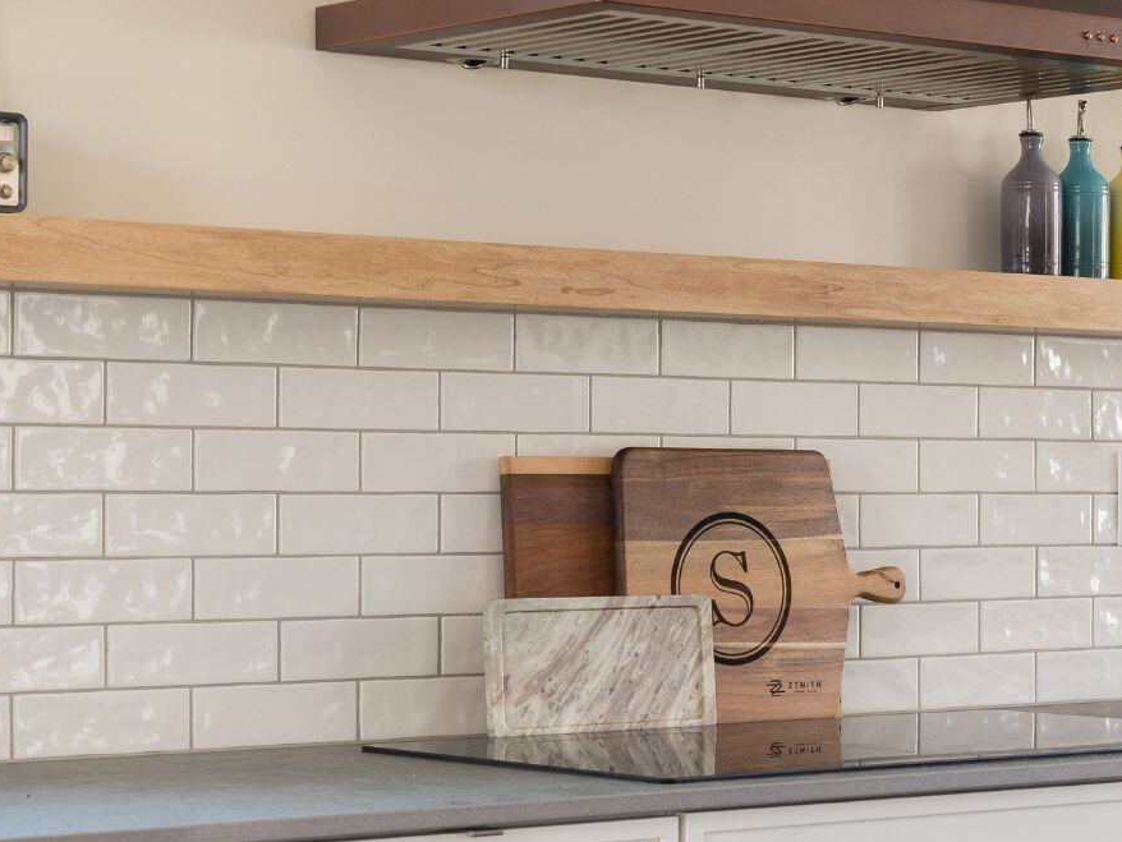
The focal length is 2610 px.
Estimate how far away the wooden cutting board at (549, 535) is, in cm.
319.9
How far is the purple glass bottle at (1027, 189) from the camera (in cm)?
355.9
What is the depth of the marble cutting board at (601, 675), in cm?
310.2
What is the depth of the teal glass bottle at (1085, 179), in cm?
360.7
